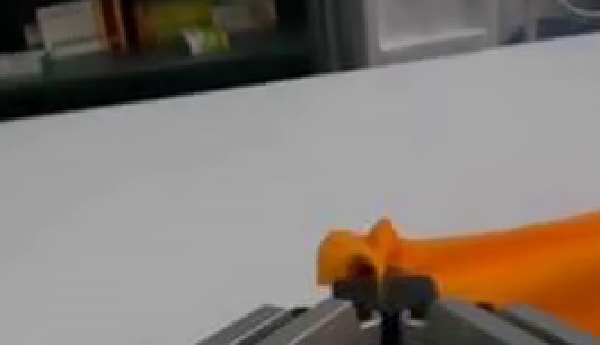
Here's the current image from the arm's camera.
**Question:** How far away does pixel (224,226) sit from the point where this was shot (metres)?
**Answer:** 0.374 metres, roughly.

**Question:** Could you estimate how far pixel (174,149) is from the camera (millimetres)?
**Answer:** It's roughly 455 millimetres from the lens.

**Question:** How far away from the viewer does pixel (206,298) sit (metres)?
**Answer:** About 0.328 metres from the camera.

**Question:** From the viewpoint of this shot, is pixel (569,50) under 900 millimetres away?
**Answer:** yes

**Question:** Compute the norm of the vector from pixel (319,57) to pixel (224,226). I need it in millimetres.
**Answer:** The distance is about 1426 millimetres.

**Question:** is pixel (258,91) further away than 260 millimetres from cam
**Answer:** yes

